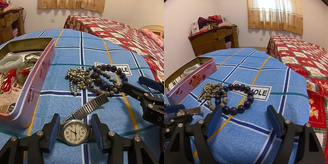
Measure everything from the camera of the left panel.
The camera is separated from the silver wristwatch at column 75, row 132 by 0.10 m.
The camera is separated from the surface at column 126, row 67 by 0.22 m.
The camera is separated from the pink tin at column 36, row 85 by 0.12 m.
